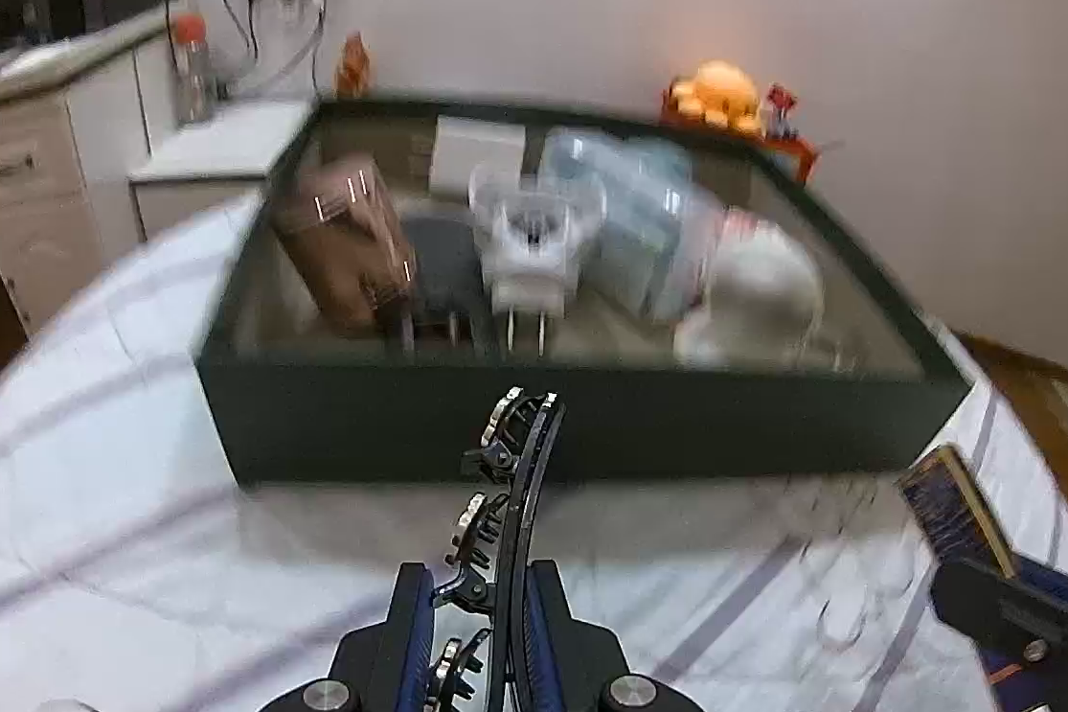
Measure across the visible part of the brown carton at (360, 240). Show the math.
True size ≈ 4.3 cm
Edge pixels: (298, 272), (400, 221)
Size in the image = √((400 − 298)² + (272 − 221)²) = 114 px
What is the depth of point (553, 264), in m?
0.221
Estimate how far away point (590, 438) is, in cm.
17.4
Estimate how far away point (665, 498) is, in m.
0.194
